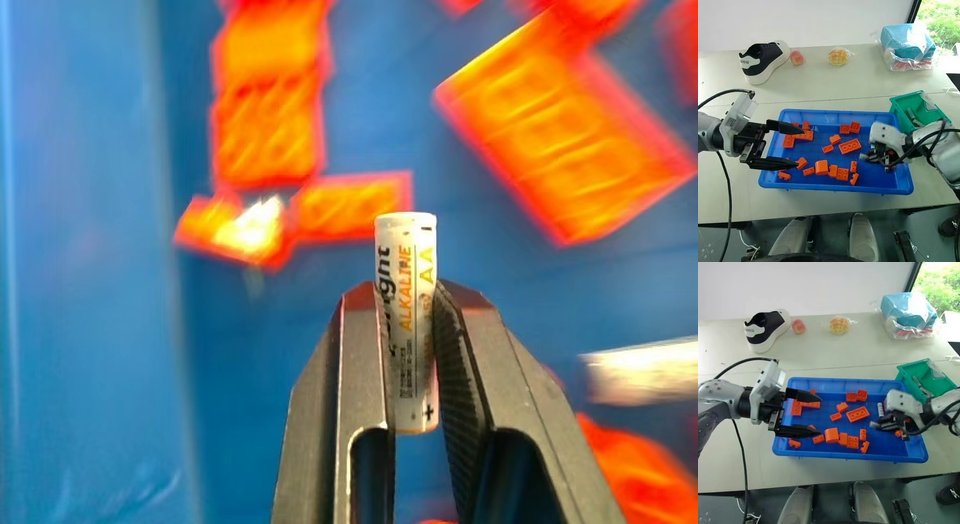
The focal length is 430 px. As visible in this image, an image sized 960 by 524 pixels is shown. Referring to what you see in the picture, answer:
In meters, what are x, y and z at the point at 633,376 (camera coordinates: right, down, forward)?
(0.087, 0.035, 0.128)

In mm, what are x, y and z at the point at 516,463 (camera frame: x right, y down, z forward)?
(24, 28, 60)

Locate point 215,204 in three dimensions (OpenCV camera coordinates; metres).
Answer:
(-0.046, -0.021, 0.155)

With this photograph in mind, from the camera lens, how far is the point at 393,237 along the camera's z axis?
0.094 metres

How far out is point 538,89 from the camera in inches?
5.34

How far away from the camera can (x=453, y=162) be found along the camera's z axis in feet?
0.479

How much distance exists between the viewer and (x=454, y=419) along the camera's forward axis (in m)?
0.072

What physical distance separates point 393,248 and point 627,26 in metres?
0.120

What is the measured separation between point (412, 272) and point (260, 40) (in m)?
0.121

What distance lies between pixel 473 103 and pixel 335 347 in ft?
0.335

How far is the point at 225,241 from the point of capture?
153 mm

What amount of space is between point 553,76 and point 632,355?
90 mm

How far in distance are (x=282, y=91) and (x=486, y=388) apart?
133 millimetres

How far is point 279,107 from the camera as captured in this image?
6.20 inches

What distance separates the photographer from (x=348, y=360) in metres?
0.069

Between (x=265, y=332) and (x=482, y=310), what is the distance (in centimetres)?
8.9

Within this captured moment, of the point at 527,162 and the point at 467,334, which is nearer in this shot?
the point at 467,334

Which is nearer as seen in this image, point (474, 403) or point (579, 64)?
point (474, 403)

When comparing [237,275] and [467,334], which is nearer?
[467,334]

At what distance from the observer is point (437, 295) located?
90 millimetres

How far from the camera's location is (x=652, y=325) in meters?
0.130
